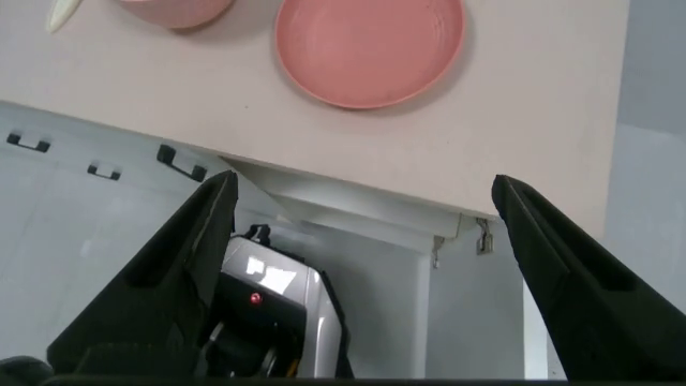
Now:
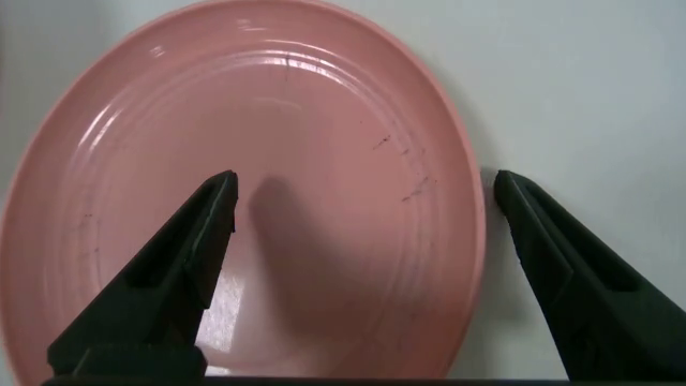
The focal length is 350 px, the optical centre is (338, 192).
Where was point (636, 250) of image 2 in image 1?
[521, 50]
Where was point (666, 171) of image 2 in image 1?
[536, 24]
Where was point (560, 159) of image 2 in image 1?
[495, 20]
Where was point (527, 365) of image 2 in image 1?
[478, 85]
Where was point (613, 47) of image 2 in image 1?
out of view
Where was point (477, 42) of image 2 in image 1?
out of view
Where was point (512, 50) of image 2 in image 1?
out of view
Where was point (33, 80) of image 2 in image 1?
out of view
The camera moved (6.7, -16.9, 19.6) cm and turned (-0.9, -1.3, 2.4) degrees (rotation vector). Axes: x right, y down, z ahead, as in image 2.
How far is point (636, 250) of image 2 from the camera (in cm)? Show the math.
In image 1: (521, 50)
Lens distortion: small
Corrected for the turn = (521, 50) rotated by (0.9, 1.3, -2.4) degrees = (526, 34)
Parallax in y = 34 − 250 = -216 px
Pixels from centre = 34 − 192 = -158 px
Depth = (focal length × move down − pixels from centre × move ahead) ÷ parallax = (350 × (-16.9) − (-158) × 19.6) ÷ (-216) = (-5915 − (-3096.8)) ÷ (-216) = -2818.2 ÷ (-216) = 13.0 cm
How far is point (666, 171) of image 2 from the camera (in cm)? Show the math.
In image 1: (536, 24)
Lens distortion: small
Corrected for the turn = (536, 24) rotated by (0.9, 1.3, -2.4) degrees = (541, 6)
Parallax in y = 6 − 171 = -165 px
Pixels from centre = 6 − 192 = -186 px
Depth = (focal length × move down − pixels from centre × move ahead) ÷ parallax = (350 × (-16.9) − (-186) × 19.6) ÷ (-165) = (-5915 − (-3645.6)) ÷ (-165) = -2269.4 ÷ (-165) = 13.8 cm
